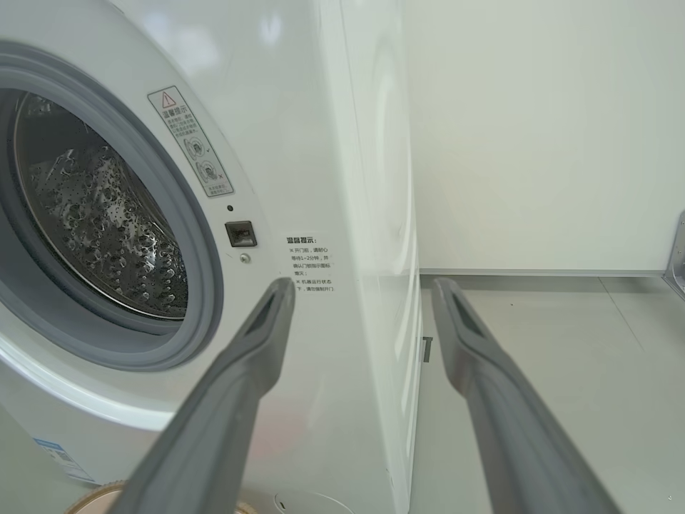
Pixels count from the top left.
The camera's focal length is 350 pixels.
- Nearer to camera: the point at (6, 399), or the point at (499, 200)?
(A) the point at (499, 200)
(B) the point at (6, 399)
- B
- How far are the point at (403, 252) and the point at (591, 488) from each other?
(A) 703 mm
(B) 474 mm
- B
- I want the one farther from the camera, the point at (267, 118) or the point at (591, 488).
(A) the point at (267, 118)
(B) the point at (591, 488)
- A
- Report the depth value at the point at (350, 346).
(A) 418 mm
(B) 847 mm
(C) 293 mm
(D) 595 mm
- C
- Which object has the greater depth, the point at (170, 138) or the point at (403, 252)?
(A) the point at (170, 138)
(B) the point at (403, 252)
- B
